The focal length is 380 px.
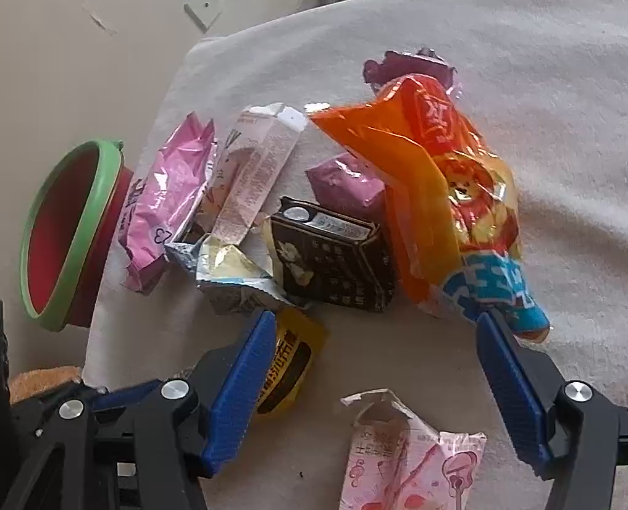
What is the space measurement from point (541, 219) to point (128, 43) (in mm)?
749

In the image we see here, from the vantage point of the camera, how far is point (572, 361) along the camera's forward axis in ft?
0.489

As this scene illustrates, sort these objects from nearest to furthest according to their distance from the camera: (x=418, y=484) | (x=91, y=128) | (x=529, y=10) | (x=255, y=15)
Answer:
(x=418, y=484)
(x=529, y=10)
(x=91, y=128)
(x=255, y=15)

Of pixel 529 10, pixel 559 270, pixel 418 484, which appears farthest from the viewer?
pixel 529 10

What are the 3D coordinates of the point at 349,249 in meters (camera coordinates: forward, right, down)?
(0.173, 0.016, -0.003)

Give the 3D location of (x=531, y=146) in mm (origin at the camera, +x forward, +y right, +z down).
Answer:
(190, 126, -63)

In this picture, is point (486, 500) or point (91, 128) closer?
point (486, 500)

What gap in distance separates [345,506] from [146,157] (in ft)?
1.188

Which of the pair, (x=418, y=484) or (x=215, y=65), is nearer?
(x=418, y=484)

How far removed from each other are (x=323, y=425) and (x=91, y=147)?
1.383 feet

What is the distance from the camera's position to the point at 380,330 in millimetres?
203

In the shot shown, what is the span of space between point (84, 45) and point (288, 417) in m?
0.684

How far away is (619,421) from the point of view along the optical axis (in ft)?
0.180

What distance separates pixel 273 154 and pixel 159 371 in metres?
0.186

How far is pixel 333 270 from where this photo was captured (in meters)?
0.196

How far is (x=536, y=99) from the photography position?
19.5 centimetres

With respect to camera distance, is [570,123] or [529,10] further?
[529,10]

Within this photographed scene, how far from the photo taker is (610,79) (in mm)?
172

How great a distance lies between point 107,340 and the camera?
31.3cm

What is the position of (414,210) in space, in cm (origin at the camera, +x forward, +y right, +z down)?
(15.5, 4.2, -1.9)

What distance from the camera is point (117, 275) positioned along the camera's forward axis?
1.086 ft

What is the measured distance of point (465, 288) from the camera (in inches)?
5.79

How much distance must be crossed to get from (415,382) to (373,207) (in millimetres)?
93
